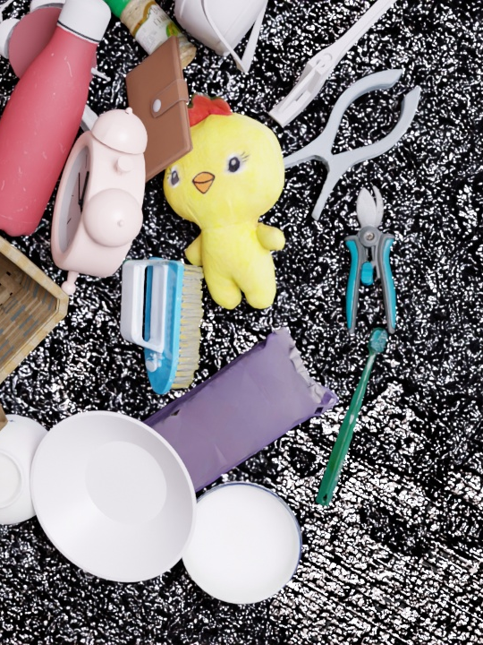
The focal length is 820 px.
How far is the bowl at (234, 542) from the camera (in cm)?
82.3
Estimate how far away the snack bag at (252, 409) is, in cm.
82.3
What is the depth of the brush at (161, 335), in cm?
81.5
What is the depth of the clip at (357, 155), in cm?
82.0
